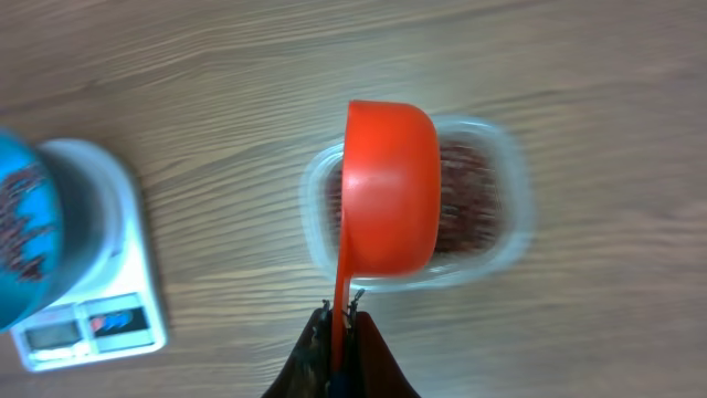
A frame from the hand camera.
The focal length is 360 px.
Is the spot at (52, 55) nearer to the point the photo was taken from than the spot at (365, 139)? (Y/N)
N.
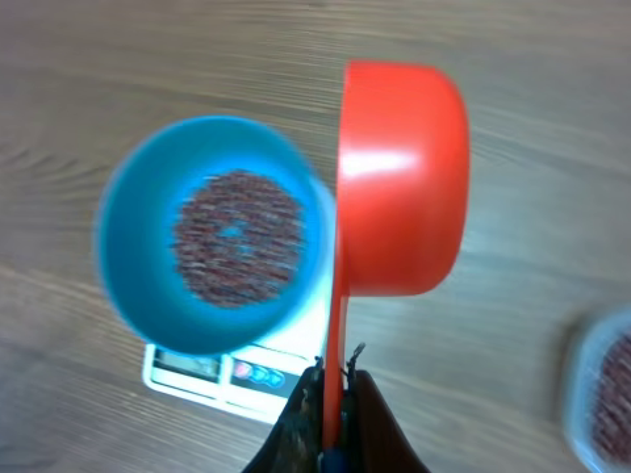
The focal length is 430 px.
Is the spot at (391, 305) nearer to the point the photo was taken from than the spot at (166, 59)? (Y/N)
Y.
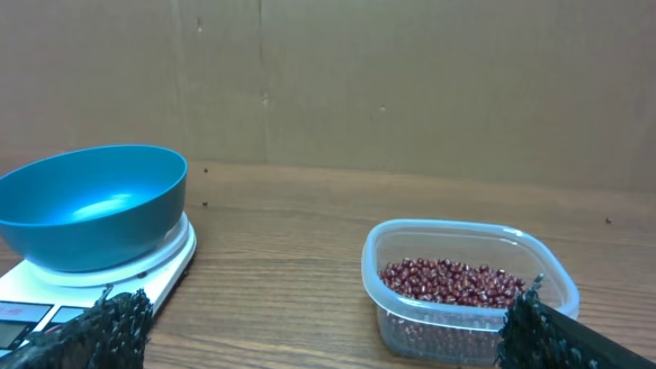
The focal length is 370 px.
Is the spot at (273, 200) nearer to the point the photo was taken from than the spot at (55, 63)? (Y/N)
Y.
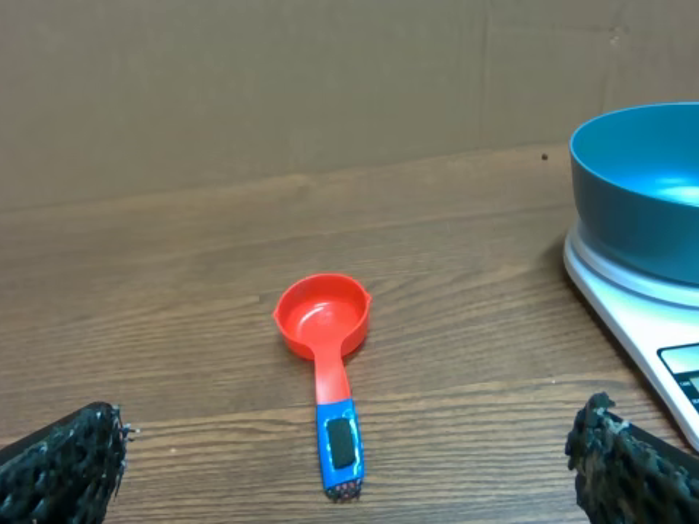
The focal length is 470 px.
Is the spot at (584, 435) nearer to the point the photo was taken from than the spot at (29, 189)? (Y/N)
Y.
